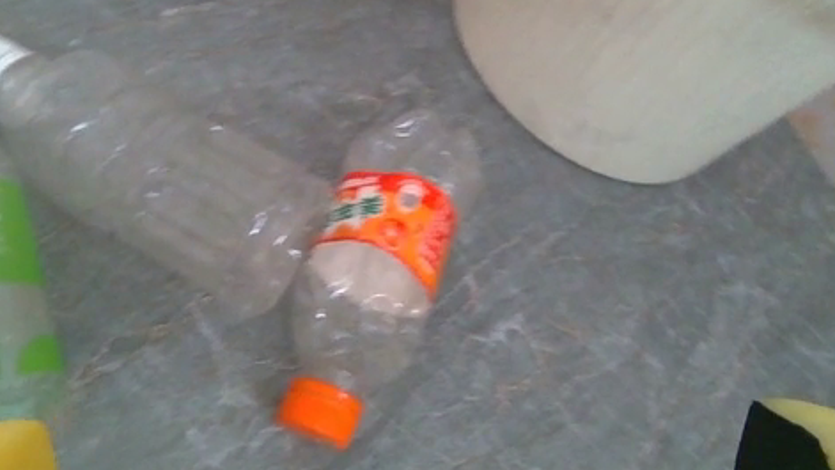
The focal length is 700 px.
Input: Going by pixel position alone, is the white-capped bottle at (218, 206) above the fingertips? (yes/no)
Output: yes
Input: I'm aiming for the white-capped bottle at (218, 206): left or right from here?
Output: left
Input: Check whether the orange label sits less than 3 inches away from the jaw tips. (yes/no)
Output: no
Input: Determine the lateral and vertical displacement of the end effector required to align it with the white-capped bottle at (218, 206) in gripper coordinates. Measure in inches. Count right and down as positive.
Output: [-2.5, 1.9]
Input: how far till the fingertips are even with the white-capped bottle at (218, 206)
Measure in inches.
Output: 6.1
